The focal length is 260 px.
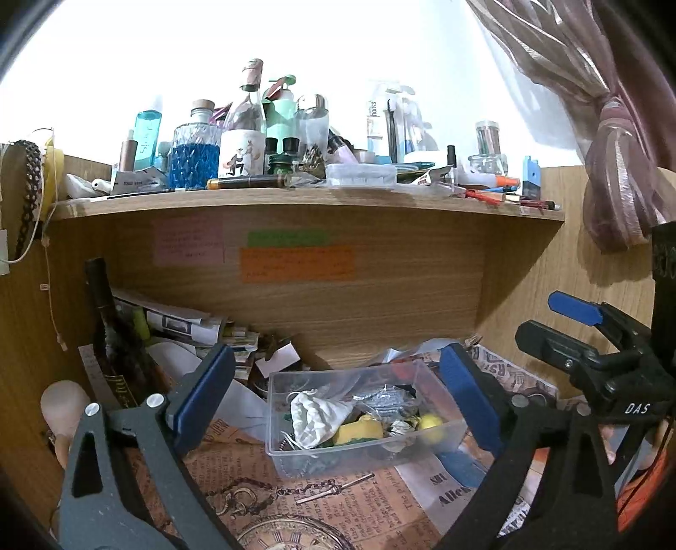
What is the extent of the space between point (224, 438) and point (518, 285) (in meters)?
0.587

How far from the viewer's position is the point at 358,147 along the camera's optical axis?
1.470ft

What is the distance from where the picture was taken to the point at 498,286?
0.497 m

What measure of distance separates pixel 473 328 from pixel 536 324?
53.5cm

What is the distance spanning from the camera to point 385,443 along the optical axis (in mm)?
252

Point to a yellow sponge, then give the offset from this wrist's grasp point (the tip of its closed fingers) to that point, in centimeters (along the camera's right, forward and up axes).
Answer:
(363, 431), offset (3.0, 13.1, -14.9)

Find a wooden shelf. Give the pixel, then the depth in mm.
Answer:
(295, 199), 226 mm

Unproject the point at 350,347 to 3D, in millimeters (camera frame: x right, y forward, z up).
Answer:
(26, 521, -154)

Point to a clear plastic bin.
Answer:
[295,460]

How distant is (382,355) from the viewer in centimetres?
53.6

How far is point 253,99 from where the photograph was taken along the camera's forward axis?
0.791ft

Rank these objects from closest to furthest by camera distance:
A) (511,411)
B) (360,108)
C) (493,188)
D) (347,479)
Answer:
(511,411) → (347,479) → (493,188) → (360,108)

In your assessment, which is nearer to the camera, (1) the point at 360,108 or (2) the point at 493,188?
(2) the point at 493,188

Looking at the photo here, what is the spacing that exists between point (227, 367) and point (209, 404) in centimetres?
2.1

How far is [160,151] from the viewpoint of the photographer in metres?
0.303

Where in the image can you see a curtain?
(612,147)

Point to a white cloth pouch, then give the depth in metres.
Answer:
(314, 416), 0.285 metres

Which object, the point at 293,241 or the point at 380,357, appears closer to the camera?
the point at 293,241

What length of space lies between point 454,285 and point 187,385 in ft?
1.851

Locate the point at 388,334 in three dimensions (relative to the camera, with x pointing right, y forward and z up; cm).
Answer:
(10.7, 53.4, -12.8)

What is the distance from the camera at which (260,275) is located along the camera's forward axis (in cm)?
45.2

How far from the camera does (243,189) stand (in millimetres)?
213
